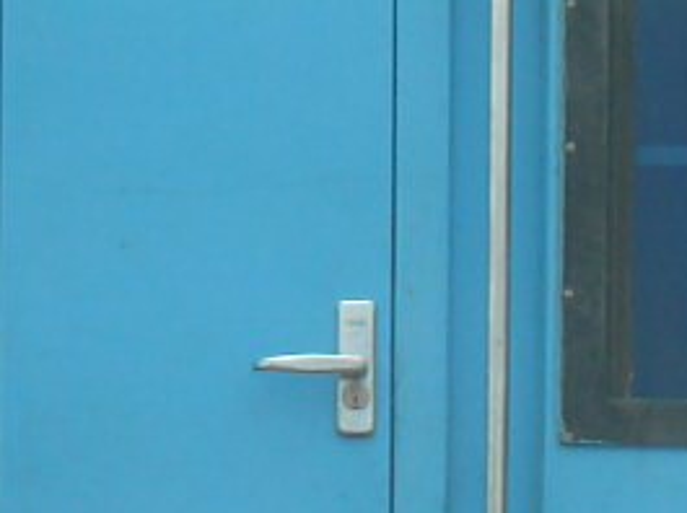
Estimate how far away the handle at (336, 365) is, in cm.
1320.0
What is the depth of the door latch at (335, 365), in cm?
1320.0
